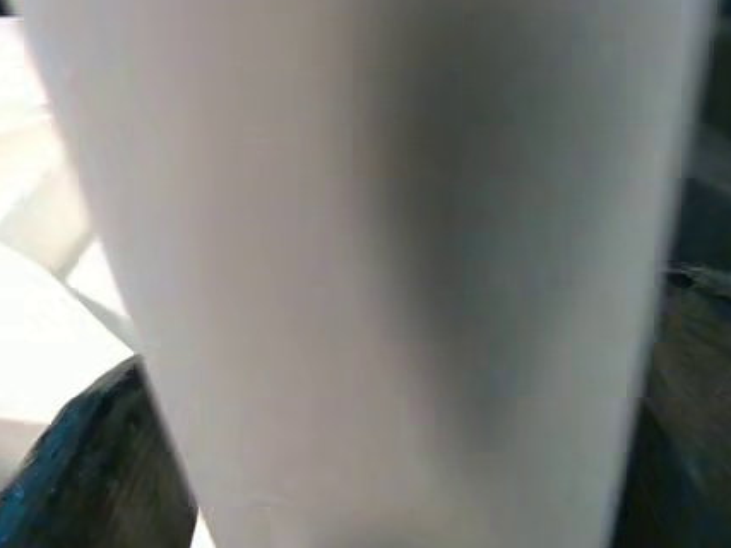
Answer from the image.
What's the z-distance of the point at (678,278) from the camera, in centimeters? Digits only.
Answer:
7.5
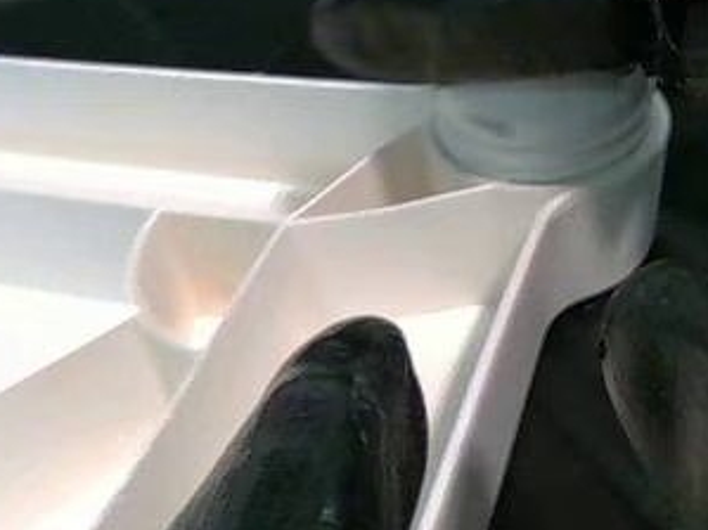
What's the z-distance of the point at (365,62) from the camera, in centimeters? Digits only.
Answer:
17.5
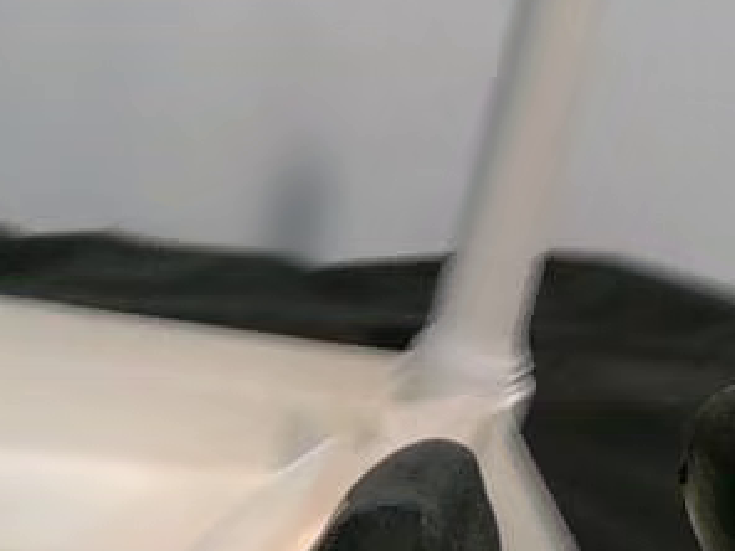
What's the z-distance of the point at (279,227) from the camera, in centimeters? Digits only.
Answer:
64.8
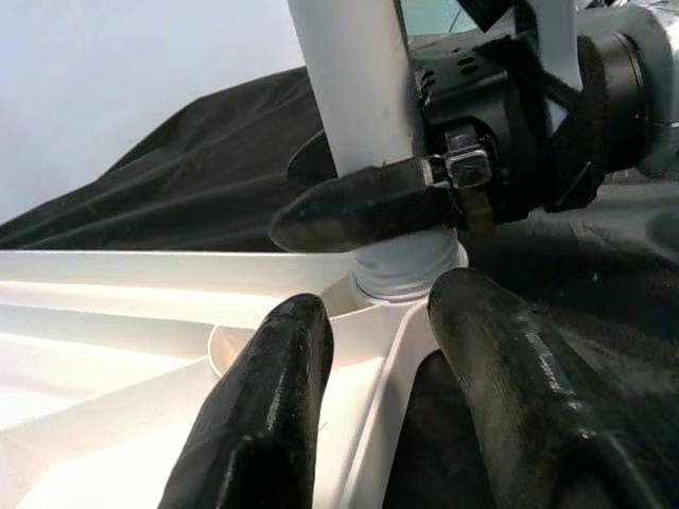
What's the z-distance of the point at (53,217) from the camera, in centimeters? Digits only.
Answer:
42.0
